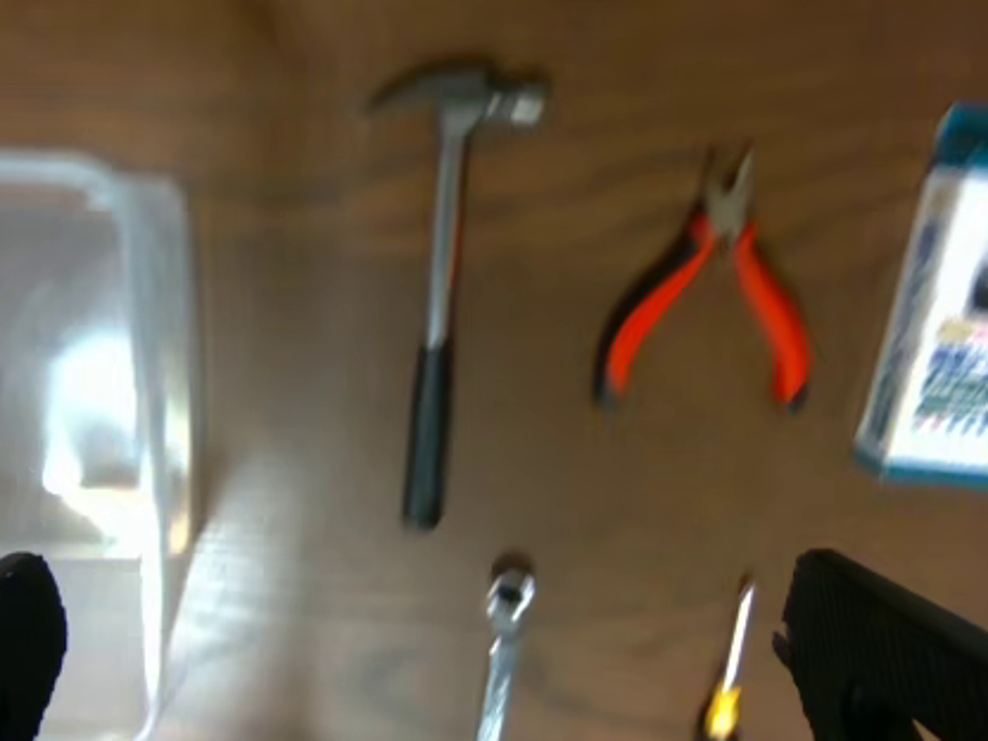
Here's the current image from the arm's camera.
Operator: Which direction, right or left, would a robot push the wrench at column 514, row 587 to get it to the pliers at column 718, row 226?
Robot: right
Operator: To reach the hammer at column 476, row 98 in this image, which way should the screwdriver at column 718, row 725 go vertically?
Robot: up
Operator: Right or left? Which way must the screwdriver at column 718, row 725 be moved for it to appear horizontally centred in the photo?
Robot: left
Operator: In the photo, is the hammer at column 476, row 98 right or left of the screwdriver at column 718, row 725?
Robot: left
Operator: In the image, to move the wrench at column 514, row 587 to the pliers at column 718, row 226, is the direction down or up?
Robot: up
